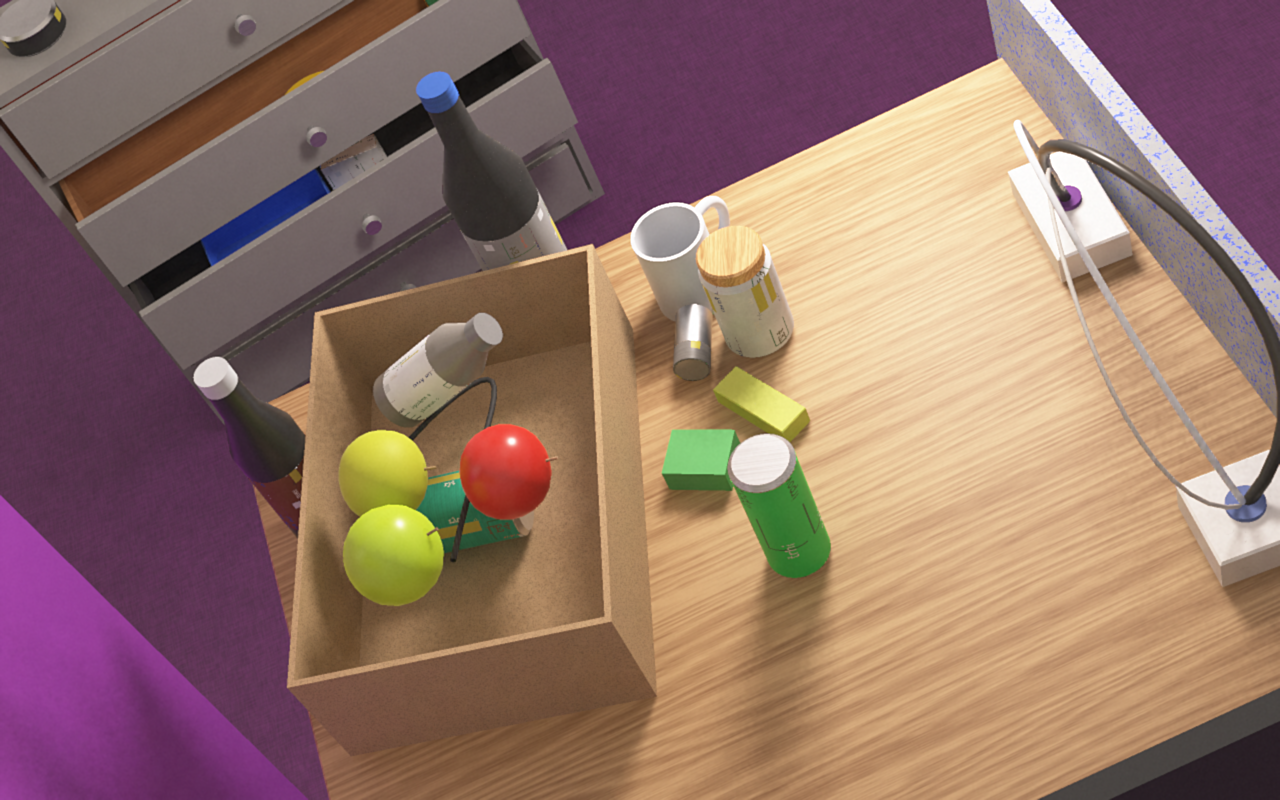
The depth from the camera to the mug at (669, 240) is 168 cm.
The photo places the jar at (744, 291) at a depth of 156 cm.
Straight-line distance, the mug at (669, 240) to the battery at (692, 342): 11 cm.
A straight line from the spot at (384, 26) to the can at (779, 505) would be 148 cm long.
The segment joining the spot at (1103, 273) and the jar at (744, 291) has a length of 31 cm.
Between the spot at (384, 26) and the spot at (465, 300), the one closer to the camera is the spot at (465, 300).
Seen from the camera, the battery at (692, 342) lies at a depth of 162 cm.
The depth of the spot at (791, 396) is 160 cm.
